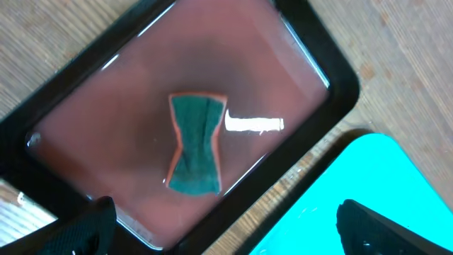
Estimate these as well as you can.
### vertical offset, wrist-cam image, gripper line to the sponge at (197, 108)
up: 0.1 cm

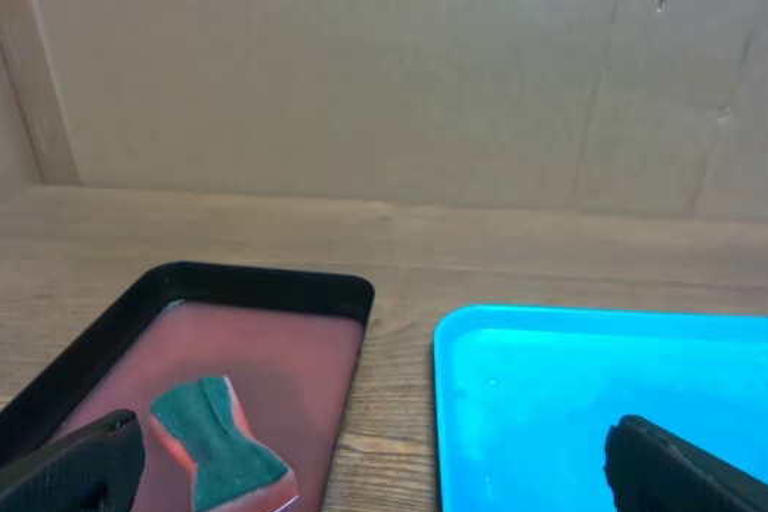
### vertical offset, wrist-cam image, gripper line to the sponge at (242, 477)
down: 12.6 cm

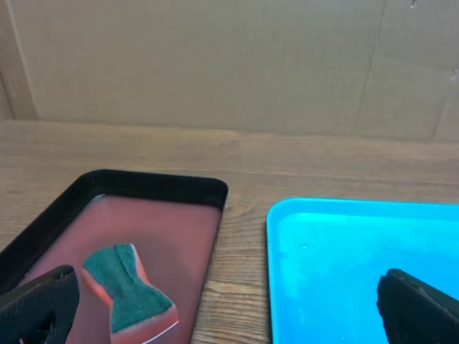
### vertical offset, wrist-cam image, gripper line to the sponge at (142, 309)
down: 12.6 cm

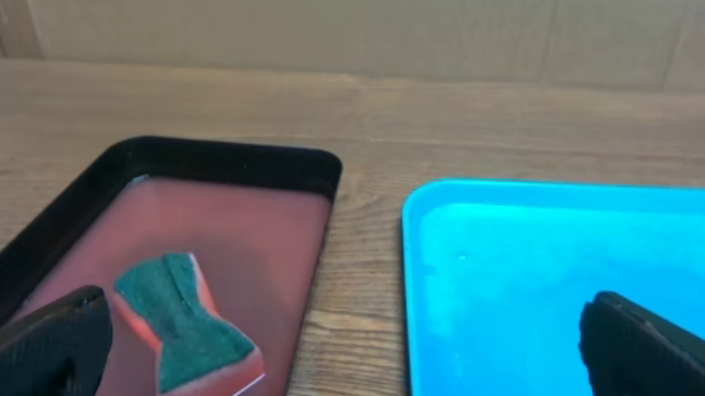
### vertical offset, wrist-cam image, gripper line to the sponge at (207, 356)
down: 12.6 cm

